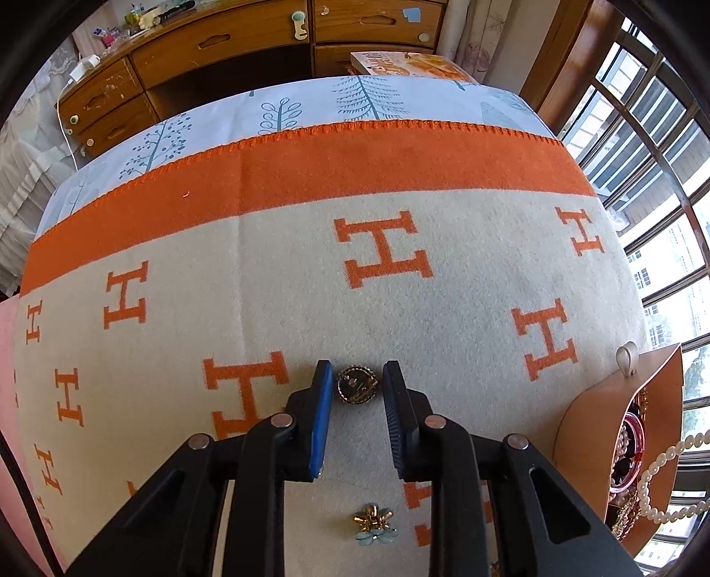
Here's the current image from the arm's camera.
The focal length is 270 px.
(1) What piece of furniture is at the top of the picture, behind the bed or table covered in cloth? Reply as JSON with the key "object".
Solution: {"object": "wooden desk with drawers"}
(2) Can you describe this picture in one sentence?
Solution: A black two-jawed gripper is at a small round ornament above a cream and orange blanket patterned with the letter H, with a container of jewellery to the right beside a barred window.
(3) Next, the distance between the surface at 564,271 and the surface at 366,460.
Solution: In the real scene, the surface at 564,271 and the surface at 366,460 are separated by 17.6cm, point to point.
(4) Which is the more faraway one, the surface at 564,271 or the blue-and-gold flower clip at 374,525?
Solution: Of the surface at 564,271 and the blue-and-gold flower clip at 374,525, the camera is farther from the surface at 564,271.
(5) please estimate depth for the round gold-rimmed brooch at 357,386
Solution: The range from the camera to the round gold-rimmed brooch at 357,386 is 12.4cm.
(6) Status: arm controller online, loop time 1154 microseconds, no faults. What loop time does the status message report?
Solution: 1154 microseconds
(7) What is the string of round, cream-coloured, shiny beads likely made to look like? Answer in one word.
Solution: Pearls
(8) Length of the straight line joining the blue-and-gold flower clip at 374,525 and the round gold-rimmed brooch at 357,386?
Solution: The vector from the blue-and-gold flower clip at 374,525 to the round gold-rimmed brooch at 357,386 has a length of 7.6cm.
